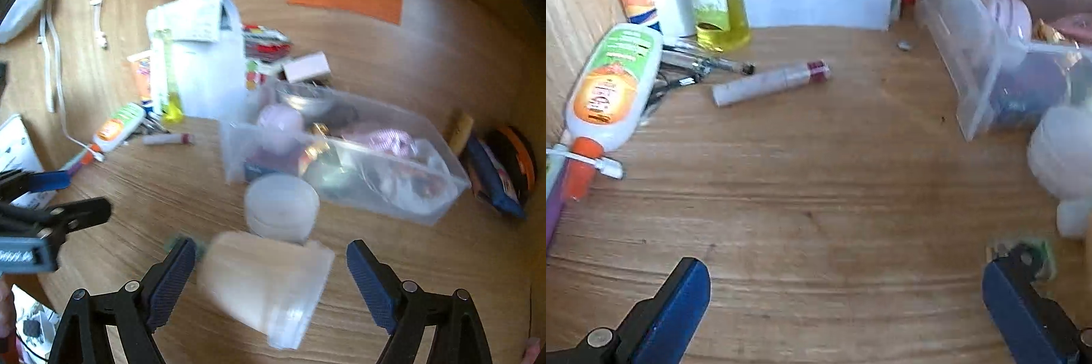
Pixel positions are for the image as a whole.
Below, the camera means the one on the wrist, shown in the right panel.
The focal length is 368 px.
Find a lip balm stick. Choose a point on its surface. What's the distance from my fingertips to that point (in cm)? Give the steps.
Where the fingertips would meet: pixel (846, 258), depth ≈ 13.1 cm
Lip balm stick: pixel (769, 81), depth ≈ 24.2 cm
Ahead = object depth - fingertip depth = 24.2 - 13.1 = 11.1 cm
Right of the fingertips ≈ -5.2 cm
Down from the fingertips ≈ -9.1 cm
Distance = √(ahead² + right² + down²) = √(11.1² + (-5.2)² + (-9.1)²) = 15.3 cm
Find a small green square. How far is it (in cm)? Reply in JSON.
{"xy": [1041, 250], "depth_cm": 16.4}
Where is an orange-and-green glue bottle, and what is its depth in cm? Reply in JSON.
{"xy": [608, 87], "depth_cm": 20.7}
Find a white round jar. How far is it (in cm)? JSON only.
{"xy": [1076, 152], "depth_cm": 18.6}
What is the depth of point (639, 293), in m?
0.156
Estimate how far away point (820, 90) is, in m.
0.255
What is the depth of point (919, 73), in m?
0.271
